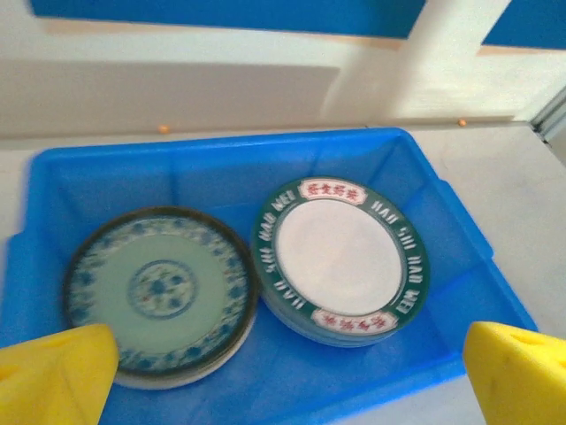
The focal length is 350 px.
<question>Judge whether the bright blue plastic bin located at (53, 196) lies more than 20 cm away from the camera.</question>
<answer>Yes.</answer>
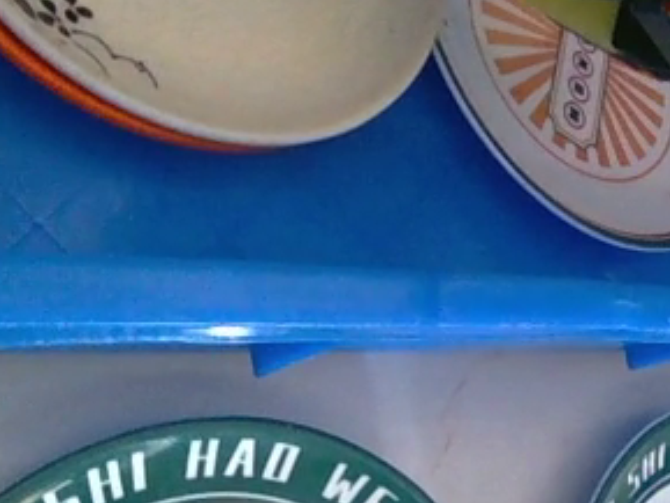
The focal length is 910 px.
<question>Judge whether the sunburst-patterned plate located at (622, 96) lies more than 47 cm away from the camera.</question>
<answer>No.</answer>
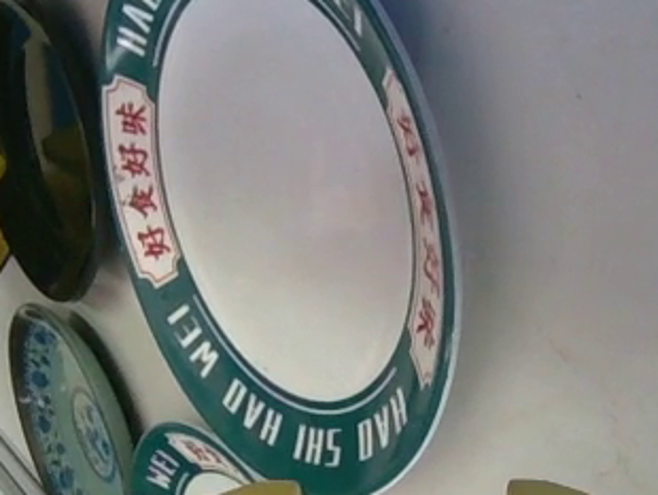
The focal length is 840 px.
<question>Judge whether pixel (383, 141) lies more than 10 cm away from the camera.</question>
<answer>Yes.</answer>
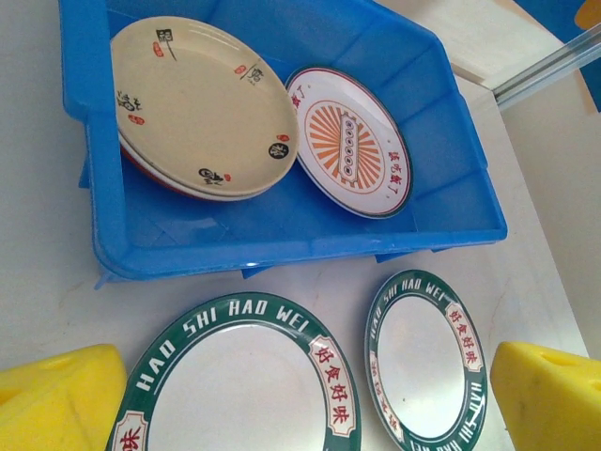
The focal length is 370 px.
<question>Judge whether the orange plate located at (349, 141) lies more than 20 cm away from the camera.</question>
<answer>Yes.</answer>
